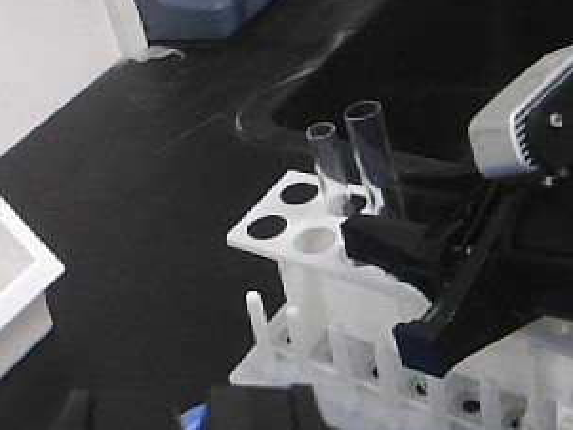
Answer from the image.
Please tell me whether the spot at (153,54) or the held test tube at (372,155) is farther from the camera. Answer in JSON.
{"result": "spot at (153,54)"}
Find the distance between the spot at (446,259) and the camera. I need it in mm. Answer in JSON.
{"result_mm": 413}
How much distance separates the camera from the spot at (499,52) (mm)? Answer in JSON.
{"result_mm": 1155}
